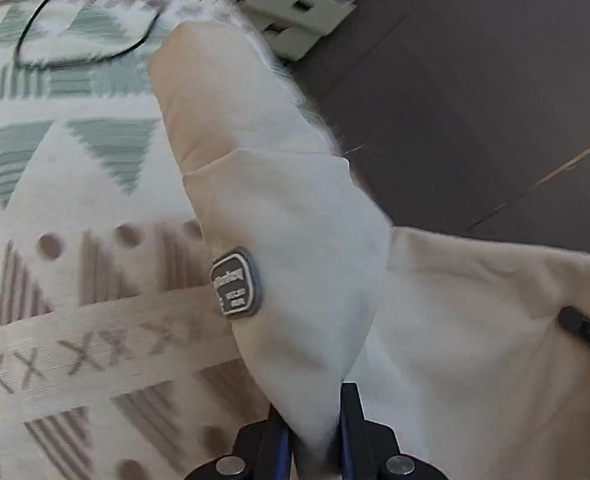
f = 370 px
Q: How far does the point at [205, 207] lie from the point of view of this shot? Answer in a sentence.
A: The camera sees the point at [205, 207] at a depth of 10.5 centimeters.
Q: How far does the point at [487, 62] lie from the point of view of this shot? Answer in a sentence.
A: The camera sees the point at [487, 62] at a depth of 90.5 centimeters.
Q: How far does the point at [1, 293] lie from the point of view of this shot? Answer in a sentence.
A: The camera sees the point at [1, 293] at a depth of 13.6 centimeters.
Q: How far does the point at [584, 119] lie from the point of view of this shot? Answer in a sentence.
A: The camera sees the point at [584, 119] at a depth of 74.4 centimeters.
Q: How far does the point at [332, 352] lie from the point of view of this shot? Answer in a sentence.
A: The camera sees the point at [332, 352] at a depth of 10.1 centimeters.
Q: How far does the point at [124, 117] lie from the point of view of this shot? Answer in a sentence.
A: The camera sees the point at [124, 117] at a depth of 24.1 centimeters.
